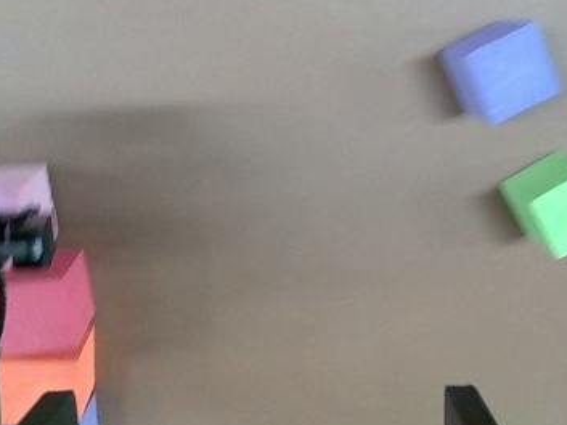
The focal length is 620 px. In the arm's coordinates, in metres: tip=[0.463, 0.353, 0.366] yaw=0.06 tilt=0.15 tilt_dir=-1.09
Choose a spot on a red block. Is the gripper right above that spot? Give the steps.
Red block: at (45, 303)
Where the gripper would land: (261, 131)
Offset right in the image ≈ -0.167 m
Offset up in the image ≈ -0.117 m
Image right, in the arm's axes = (cos(yaw), sin(yaw)) = (cos(0.06), sin(0.06)) = (0.998, 0.060)
Image up, in the arm's axes = (-sin(yaw), cos(yaw)) = (-0.060, 0.998)
Move = offset right × image right + offset up × image up = -0.167 × (0.998, 0.060) + (-0.117) × (-0.060, 0.998) = (-0.160, -0.127) m
New position = tip + move = (0.463, 0.353) + (-0.160, -0.127) = (0.303, 0.226) m
Distance to move = √((-0.160)² + (-0.127)²) = 0.204 m
Lined up (within 0.02 m)? 0.204 ≥ 0.02, so no
